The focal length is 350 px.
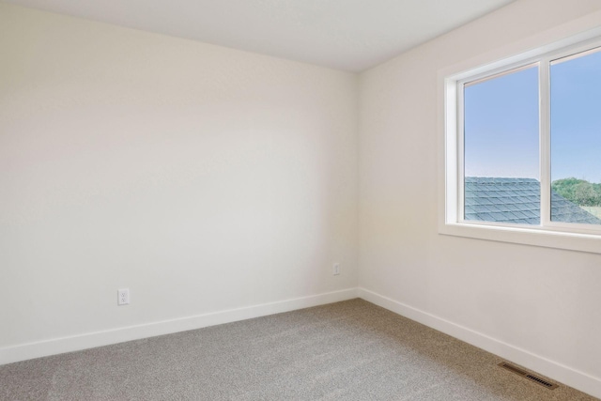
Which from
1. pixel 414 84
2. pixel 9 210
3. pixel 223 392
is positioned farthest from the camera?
pixel 414 84

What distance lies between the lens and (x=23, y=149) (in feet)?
8.02

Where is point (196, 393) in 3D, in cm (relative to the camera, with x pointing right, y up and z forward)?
(-61, -113, 204)

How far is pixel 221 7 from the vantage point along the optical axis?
2418mm

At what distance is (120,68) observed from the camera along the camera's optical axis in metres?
2.71

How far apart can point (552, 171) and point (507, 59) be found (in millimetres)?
823

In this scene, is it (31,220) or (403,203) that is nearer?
(31,220)

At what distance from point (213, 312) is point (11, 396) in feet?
4.61

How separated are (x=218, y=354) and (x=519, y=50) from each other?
294cm

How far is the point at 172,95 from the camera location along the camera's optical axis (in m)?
2.90

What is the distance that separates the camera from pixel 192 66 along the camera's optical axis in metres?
2.97

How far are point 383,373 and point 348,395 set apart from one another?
0.36 meters

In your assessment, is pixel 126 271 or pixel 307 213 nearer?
pixel 126 271

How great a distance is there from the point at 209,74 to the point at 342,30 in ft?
3.88

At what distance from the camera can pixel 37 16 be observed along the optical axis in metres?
2.46

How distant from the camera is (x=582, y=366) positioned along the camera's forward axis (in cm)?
204

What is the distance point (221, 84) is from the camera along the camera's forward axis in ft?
10.1

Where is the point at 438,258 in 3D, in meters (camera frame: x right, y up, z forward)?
(1.16, -0.49, 2.93)

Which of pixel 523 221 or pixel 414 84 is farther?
pixel 414 84

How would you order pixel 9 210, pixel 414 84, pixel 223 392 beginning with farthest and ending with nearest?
pixel 414 84, pixel 9 210, pixel 223 392

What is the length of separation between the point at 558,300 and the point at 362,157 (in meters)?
2.16

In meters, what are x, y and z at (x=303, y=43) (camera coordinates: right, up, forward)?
(0.03, 1.36, 3.02)

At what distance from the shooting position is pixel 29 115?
8.06 feet
